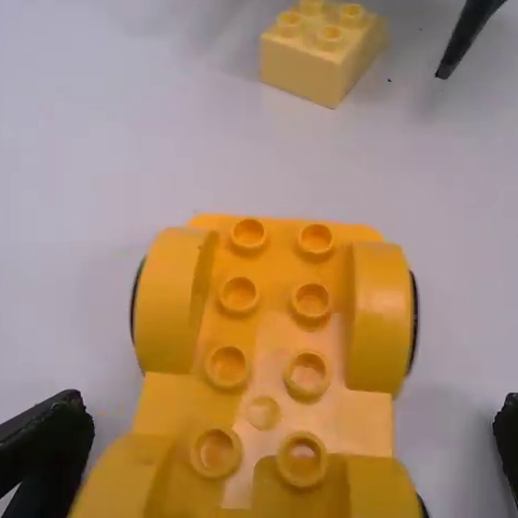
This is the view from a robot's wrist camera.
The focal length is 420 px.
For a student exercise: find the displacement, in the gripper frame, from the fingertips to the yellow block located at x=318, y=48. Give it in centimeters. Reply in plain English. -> 1.0 cm right, 7.6 cm up and 9.4 cm forward to get there.
